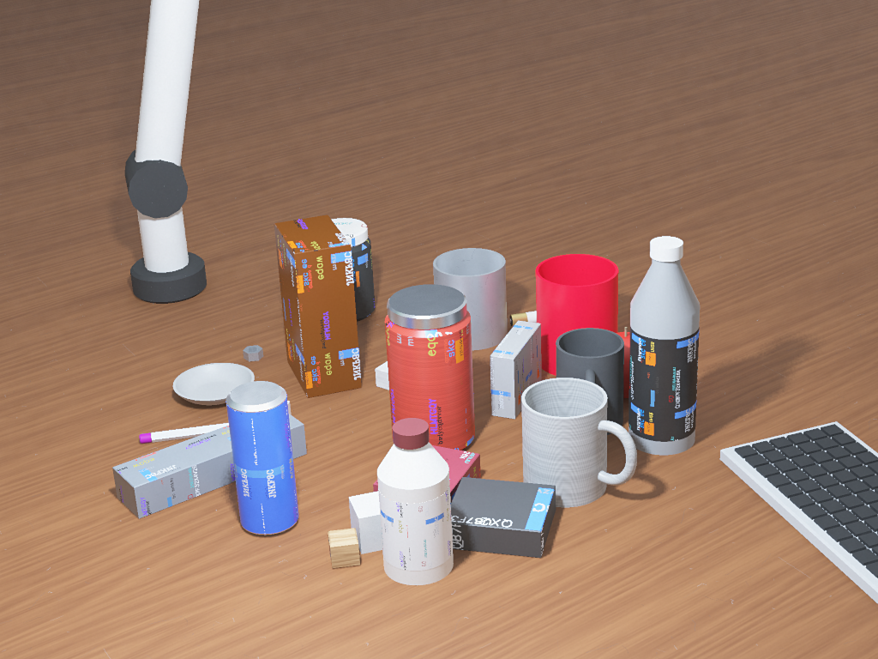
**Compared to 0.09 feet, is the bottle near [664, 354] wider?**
yes

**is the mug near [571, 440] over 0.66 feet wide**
no

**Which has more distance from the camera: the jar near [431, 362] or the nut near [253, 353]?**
the nut

